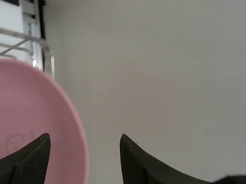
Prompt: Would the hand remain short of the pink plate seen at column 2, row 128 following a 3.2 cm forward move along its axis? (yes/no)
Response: yes

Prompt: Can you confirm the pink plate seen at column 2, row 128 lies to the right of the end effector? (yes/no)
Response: no

